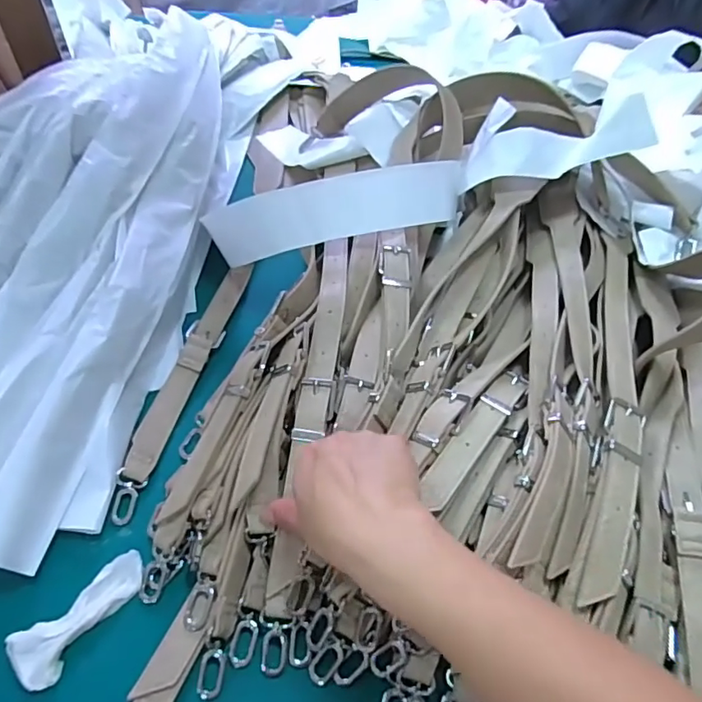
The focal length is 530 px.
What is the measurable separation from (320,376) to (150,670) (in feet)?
0.787

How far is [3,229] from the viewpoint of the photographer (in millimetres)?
440

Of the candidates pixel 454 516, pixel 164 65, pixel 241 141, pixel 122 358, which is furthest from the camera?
pixel 241 141

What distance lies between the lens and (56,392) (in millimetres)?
425

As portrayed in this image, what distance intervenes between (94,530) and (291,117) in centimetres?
65.4

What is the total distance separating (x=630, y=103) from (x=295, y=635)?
0.613 m

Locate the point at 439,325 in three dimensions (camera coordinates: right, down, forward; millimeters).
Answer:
(82, -24, 489)

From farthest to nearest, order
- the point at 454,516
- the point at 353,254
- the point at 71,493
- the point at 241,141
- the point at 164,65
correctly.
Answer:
1. the point at 241,141
2. the point at 164,65
3. the point at 353,254
4. the point at 71,493
5. the point at 454,516

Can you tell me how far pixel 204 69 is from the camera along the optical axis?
2.210ft

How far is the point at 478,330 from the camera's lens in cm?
50.5

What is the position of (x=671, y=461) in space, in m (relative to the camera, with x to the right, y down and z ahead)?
(0.264, 0.091, 0.436)

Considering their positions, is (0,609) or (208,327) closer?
(0,609)

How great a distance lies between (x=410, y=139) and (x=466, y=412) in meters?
0.349

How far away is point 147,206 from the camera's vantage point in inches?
21.06

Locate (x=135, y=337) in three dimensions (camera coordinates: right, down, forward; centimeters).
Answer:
(-19.6, -1.2, 48.1)

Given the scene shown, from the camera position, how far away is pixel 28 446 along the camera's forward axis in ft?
1.326

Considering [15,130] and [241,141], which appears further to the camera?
[241,141]

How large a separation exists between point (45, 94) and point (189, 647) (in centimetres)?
51.1

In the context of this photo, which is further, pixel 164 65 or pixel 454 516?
pixel 164 65

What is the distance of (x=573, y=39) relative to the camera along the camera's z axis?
2.922ft

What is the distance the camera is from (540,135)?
582mm

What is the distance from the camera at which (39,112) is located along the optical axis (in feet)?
1.615

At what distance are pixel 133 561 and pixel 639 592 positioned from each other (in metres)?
0.369
